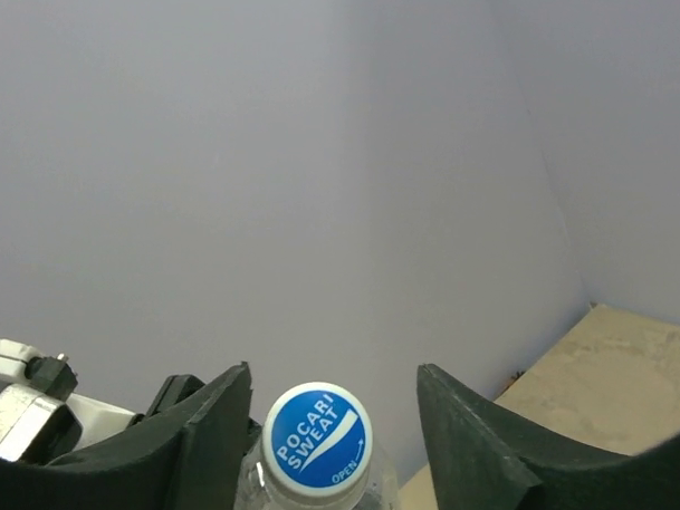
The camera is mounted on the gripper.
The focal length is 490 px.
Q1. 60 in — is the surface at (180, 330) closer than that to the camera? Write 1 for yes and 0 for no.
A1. 1

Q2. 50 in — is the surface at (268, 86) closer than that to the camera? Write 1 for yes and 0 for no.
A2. 1

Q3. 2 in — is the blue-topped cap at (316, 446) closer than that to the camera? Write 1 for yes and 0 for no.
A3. 0

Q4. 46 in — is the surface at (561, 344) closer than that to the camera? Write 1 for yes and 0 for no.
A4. 1

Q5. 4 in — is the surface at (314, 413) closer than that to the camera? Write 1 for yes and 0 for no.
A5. 0

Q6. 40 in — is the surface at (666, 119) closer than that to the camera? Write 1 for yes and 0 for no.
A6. 1

